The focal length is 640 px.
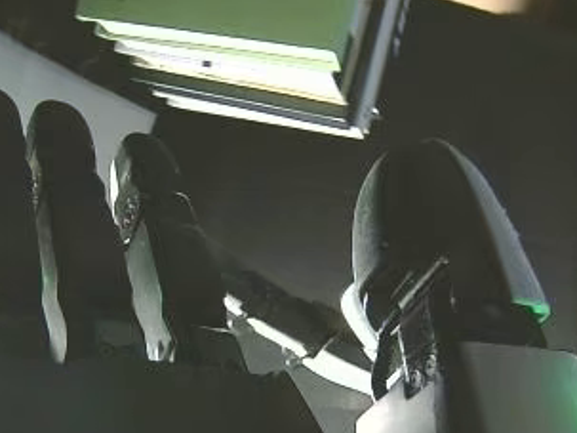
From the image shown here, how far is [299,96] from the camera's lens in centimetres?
53.7

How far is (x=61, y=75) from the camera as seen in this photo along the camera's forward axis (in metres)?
0.678

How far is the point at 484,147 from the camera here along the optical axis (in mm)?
1086

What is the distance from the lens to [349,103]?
524 millimetres

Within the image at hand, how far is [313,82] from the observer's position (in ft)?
1.660

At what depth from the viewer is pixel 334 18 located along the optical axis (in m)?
0.457

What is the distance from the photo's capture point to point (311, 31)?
456 mm

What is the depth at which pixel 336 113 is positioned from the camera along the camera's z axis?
526 mm
